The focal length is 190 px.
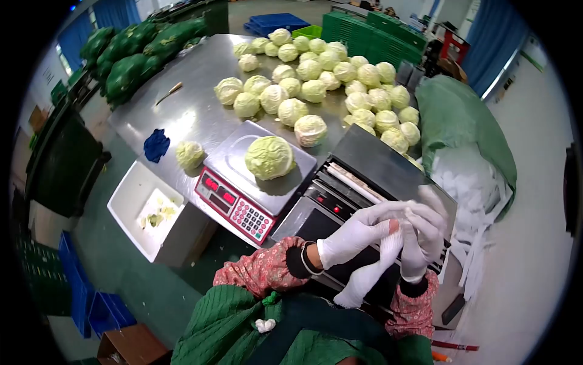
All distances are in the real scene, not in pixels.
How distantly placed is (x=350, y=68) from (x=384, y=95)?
0.678 feet

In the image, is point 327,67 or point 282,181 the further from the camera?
point 327,67

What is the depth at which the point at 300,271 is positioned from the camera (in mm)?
315

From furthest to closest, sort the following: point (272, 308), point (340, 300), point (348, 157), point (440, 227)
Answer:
point (348, 157) → point (340, 300) → point (272, 308) → point (440, 227)

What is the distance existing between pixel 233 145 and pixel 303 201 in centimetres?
29.2

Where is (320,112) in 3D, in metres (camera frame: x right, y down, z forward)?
(0.128, -0.384, 0.852)

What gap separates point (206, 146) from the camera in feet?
2.195

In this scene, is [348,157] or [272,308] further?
[348,157]

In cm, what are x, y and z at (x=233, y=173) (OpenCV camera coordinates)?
(-18.1, -4.9, 52.7)

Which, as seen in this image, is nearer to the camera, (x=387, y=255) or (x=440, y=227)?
(x=440, y=227)

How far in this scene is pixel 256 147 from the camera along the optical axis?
43.7cm

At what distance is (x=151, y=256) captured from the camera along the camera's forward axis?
2.107 ft

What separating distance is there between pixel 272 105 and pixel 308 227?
0.507 meters

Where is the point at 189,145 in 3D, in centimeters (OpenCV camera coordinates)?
(-37.8, -16.2, 57.4)

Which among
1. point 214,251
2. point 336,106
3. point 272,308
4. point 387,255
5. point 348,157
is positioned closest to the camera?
point 387,255

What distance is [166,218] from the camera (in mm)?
991

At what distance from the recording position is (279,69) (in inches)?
30.41

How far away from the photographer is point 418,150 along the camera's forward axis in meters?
0.756

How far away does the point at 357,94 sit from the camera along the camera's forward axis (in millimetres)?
718

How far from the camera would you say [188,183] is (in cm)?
61.9

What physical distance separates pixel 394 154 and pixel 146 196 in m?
1.591

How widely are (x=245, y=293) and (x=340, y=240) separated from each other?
17.8cm

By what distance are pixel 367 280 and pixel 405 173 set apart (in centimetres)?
40.7
